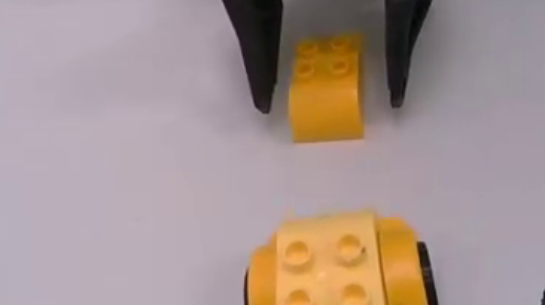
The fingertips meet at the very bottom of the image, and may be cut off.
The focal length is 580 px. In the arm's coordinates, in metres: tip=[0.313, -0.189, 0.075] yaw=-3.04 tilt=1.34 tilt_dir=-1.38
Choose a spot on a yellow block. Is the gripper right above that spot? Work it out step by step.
Yellow block: at (325, 85)
Where the gripper would land: below the picture
Offset right in the picture ≈ -0.001 m
Offset up in the picture ≈ 0.143 m
Picture right, in the arm's axes = (cos(yaw), sin(yaw)) = (cos(-3.04), sin(-3.04)) = (-0.995, -0.101)
Picture up, in the arm's axes = (-sin(yaw), cos(yaw)) = (0.101, -0.995)
Move = offset right · picture right + offset up · picture up = -0.001 · (-0.995, -0.101) + 0.143 · (0.101, -0.995) = (0.015, -0.142) m
Goal = tip + move = (0.313, -0.189) + (0.015, -0.142) = (0.328, -0.331) m
Distance to move = √(0.015² + (-0.142)²) = 0.143 m
Lined up (within 0.02 m)? 0.143 ≥ 0.02, so no
